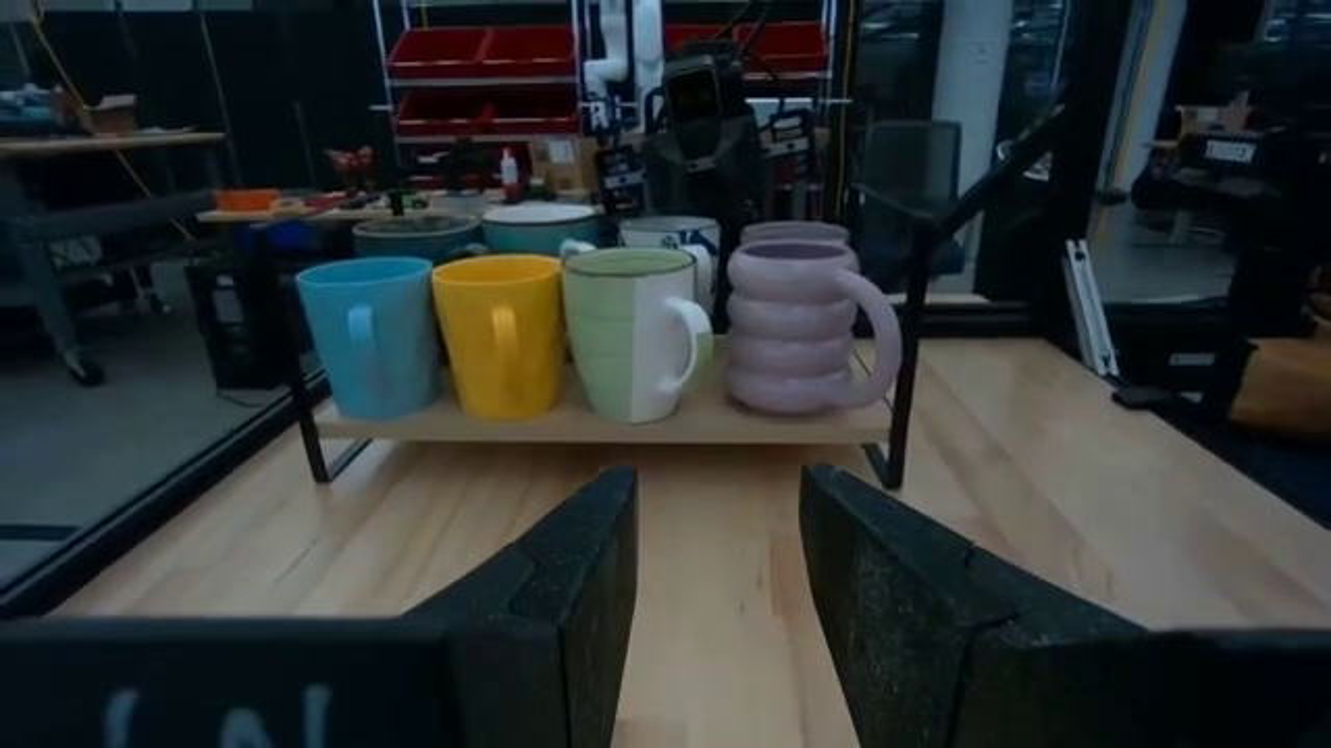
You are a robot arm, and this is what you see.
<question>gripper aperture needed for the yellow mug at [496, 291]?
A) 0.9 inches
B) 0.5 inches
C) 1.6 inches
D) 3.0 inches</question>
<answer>D)</answer>
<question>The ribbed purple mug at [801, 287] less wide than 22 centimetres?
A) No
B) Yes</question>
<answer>B)</answer>
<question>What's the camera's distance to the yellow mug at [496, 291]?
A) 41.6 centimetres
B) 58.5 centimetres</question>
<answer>A)</answer>
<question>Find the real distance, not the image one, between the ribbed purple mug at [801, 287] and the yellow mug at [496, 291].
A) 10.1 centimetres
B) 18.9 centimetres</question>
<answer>B)</answer>
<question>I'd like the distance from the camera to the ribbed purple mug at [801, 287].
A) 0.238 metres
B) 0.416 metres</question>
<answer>B)</answer>
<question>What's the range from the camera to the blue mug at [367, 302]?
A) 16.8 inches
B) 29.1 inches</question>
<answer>A)</answer>
